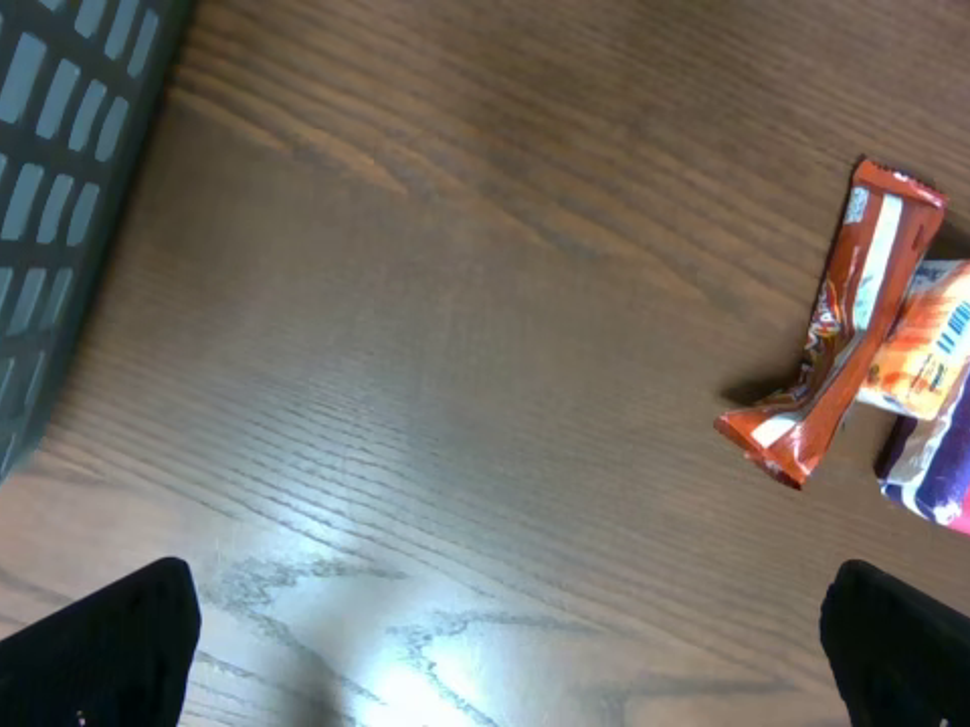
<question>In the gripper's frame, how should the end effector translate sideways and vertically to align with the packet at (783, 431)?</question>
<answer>right 132 millimeters, down 95 millimeters</answer>
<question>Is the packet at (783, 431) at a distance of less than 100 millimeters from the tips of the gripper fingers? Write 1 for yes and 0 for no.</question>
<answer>0</answer>
